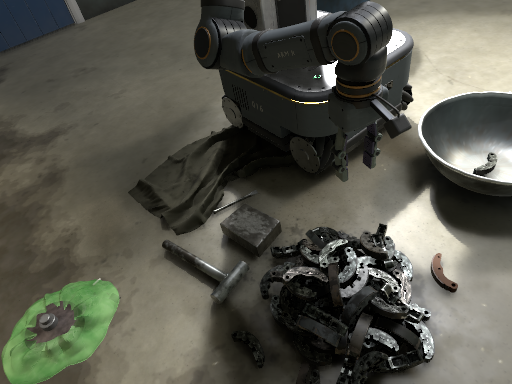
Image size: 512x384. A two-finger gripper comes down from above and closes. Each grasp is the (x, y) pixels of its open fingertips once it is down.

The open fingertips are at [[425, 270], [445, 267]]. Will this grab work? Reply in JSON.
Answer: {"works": true}

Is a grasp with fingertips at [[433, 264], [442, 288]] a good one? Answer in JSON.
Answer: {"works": false, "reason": "too_narrow"}

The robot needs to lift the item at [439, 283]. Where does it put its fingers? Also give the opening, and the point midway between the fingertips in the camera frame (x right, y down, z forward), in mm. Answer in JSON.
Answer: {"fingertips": [[427, 276], [448, 273]], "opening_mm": 42, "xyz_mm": [369, 169, 778]}

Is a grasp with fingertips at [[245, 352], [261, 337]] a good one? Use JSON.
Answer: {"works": true}

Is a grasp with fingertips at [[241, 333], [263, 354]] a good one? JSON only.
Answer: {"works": false, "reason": "too_narrow"}

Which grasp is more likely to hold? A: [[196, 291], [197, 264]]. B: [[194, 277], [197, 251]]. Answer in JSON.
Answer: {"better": "B", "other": "finger_hits_object"}

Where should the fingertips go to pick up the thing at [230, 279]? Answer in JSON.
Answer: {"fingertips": [[192, 272], [204, 258]]}

